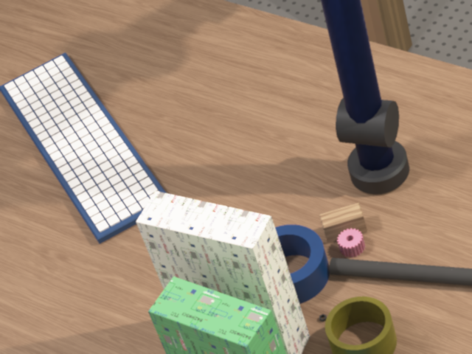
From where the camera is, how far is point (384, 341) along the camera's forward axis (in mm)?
2316

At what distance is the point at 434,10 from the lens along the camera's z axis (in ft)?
13.816

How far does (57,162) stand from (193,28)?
0.361 metres

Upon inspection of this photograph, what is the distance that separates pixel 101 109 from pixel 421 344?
2.441 ft

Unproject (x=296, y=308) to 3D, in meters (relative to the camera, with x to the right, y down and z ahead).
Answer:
(0.083, 0.181, 2.338)

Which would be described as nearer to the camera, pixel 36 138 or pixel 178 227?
pixel 178 227

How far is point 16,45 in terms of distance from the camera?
2988 mm

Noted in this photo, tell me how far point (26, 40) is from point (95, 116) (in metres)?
0.282

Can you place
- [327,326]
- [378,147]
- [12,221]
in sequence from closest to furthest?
[327,326] < [378,147] < [12,221]

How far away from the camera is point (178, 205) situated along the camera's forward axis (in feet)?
7.429

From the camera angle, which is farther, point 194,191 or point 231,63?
point 231,63

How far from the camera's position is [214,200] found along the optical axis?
2.624m

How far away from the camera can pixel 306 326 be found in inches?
93.73

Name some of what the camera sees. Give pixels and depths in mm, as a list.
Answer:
- keyboard (82,146): 2751 mm

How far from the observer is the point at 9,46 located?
2.989 metres

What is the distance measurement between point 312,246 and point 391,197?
0.170m

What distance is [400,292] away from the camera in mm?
2418

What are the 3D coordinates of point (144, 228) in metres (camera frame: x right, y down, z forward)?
(-0.122, 0.068, 2.265)
